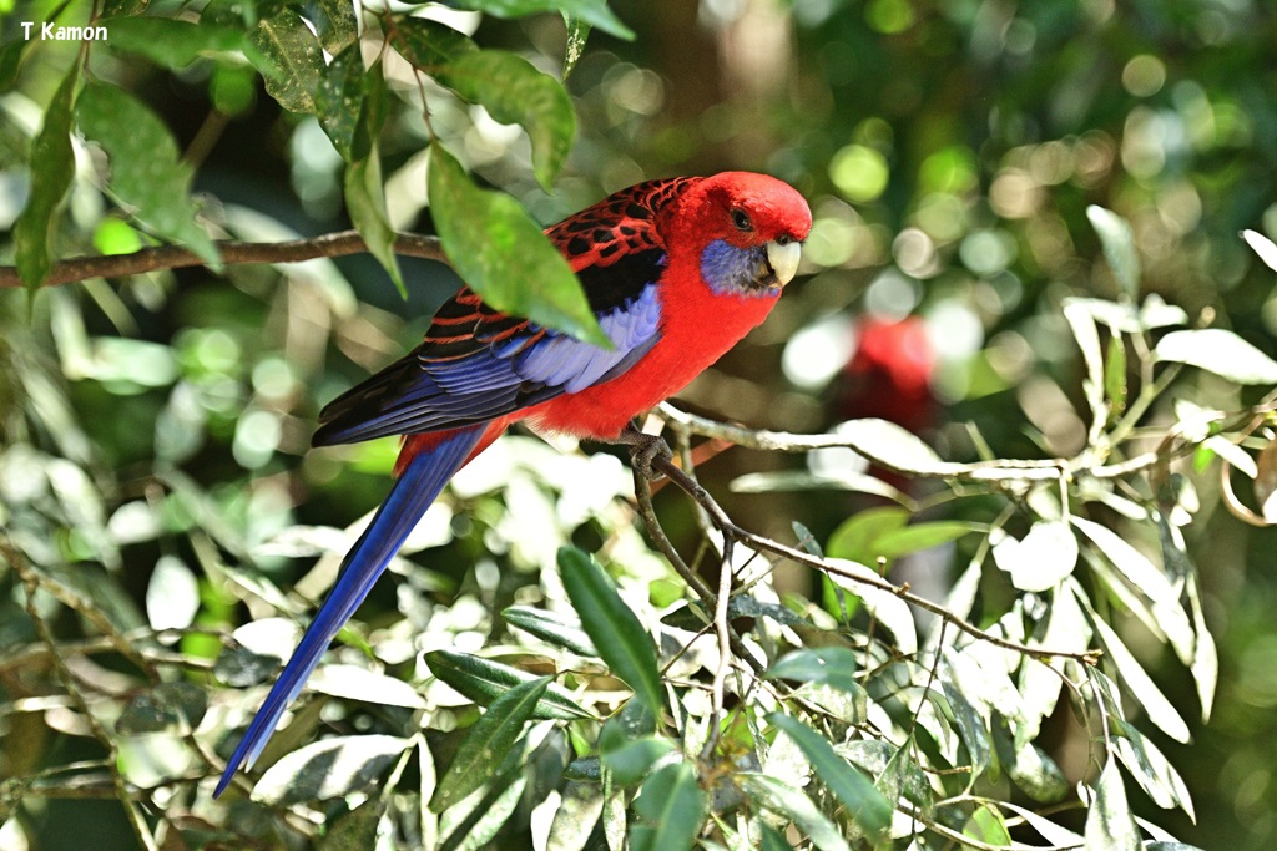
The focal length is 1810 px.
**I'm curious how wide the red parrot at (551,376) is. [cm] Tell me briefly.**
It measures about 9.6 centimeters.

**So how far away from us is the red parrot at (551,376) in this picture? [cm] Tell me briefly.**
Looks like 78.5 centimeters.

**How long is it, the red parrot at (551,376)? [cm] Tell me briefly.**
It comes to about 36.4 centimeters.

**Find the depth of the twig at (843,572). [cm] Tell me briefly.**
Close to 65.5 centimeters.

